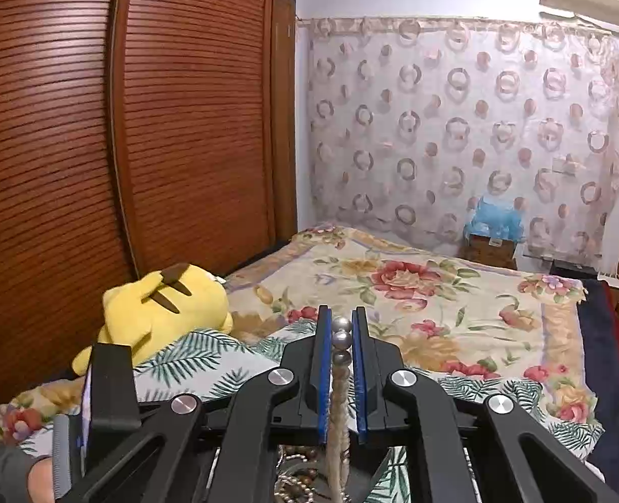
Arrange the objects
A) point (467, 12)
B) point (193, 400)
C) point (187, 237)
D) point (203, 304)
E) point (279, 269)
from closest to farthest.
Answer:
point (193, 400) → point (203, 304) → point (187, 237) → point (279, 269) → point (467, 12)

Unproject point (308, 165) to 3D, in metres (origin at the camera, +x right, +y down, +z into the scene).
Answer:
(-0.014, -0.668, 2.364)

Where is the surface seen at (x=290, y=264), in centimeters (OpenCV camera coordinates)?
(-7.5, 5.3, 124.0)

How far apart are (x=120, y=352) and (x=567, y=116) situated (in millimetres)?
2129

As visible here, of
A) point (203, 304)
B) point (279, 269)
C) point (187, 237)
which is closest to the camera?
point (203, 304)

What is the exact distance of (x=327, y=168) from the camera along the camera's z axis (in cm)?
228.8

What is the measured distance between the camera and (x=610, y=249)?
1.298 metres

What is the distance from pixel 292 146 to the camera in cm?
215.5

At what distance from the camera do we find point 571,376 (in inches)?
23.53

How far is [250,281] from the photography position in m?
1.093

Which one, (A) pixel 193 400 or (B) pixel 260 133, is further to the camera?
(B) pixel 260 133

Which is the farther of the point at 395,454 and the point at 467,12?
the point at 467,12

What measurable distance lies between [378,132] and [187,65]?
1434 mm

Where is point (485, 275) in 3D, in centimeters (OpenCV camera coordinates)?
(72.5, 10.6, 114.7)

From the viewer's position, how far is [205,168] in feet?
3.552

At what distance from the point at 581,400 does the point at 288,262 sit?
1.139 metres

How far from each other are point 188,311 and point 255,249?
0.693m

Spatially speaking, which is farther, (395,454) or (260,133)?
(260,133)

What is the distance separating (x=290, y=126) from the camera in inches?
82.93

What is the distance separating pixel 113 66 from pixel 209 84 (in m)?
0.398

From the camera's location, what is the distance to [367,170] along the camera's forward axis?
212.9 cm

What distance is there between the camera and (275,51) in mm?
1174

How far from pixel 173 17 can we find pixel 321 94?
149.2 centimetres
